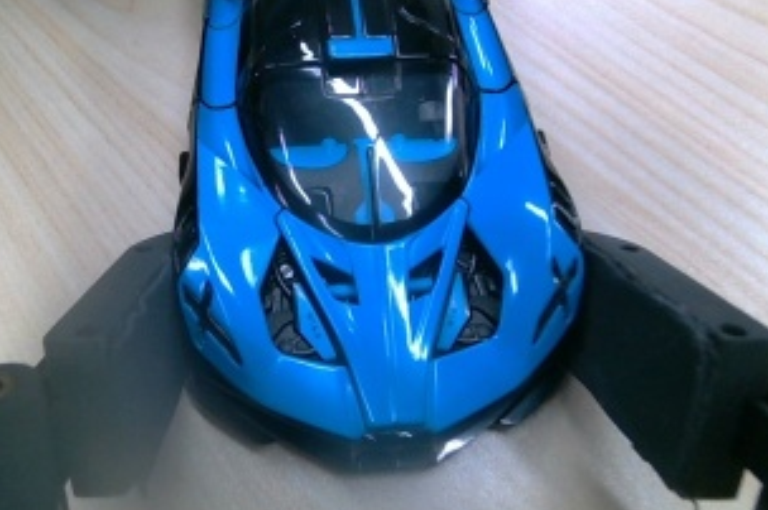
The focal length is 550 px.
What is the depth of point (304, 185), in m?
0.08
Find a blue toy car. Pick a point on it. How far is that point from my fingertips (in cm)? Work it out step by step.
Where the fingertips would meet: at (373, 266), depth ≈ 11.2 cm
Blue toy car: at (380, 261), depth ≈ 8.8 cm
Forward = object depth - fingertip depth = 8.8 - 11.2 = -2.4 cm
Right of the fingertips ≈ -0.1 cm
Down from the fingertips ≈ -0.2 cm
Total distance = √(forward² + right² + down²) = √((-2.4)² + (-0.1)² + (-0.2)²) = 2.4 cm
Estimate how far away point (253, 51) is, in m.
0.09
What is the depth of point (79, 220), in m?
0.12
